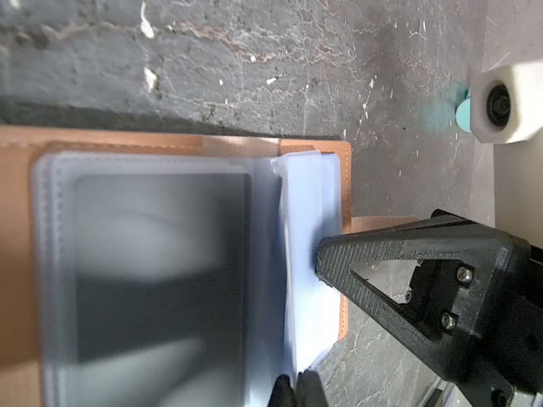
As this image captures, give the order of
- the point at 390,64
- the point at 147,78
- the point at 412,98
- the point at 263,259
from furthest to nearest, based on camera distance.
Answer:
the point at 412,98, the point at 390,64, the point at 263,259, the point at 147,78

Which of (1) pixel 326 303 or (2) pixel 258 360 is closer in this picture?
(2) pixel 258 360

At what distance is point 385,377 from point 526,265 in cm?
18.6

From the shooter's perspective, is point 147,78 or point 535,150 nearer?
point 147,78

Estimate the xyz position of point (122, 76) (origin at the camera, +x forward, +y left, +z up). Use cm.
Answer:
(9.0, 3.8, 3.0)

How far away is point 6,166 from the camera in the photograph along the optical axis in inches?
2.61

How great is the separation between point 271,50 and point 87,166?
8.7cm

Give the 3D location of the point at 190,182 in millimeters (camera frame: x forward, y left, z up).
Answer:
(95, 22, 6)

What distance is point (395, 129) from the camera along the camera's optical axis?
252 millimetres

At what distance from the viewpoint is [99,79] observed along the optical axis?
0.09m

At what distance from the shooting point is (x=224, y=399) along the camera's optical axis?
11.3 centimetres

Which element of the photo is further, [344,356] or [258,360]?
[344,356]

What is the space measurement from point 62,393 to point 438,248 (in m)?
0.14

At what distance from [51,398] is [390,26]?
253 mm

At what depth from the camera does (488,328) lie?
0.443 feet

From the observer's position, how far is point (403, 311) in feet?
0.50

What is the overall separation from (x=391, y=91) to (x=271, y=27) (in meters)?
0.14

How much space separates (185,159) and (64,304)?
0.04m

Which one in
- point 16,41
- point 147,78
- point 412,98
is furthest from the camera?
point 412,98

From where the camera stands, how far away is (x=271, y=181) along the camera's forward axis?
11.9 cm

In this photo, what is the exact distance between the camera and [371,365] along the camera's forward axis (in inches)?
9.73

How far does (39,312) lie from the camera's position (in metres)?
0.07

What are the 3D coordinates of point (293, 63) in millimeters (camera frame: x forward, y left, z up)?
(146, -10, 56)
